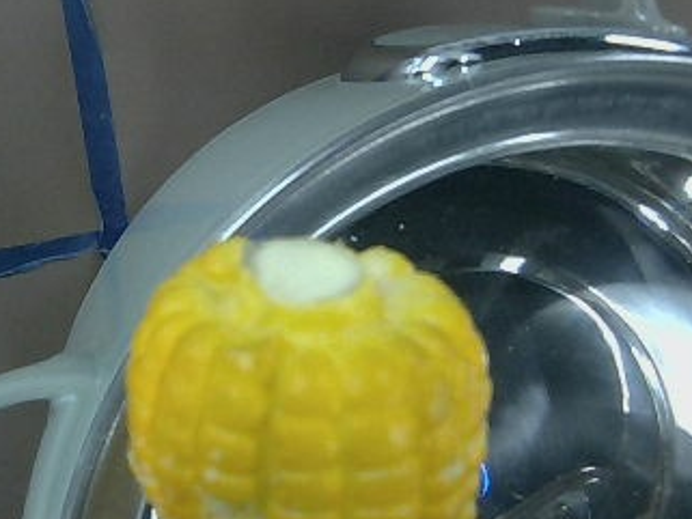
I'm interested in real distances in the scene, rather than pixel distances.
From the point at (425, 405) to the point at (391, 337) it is 0.9 cm.
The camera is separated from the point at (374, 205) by 20.7 cm.
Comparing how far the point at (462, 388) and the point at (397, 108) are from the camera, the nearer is the point at (462, 388).
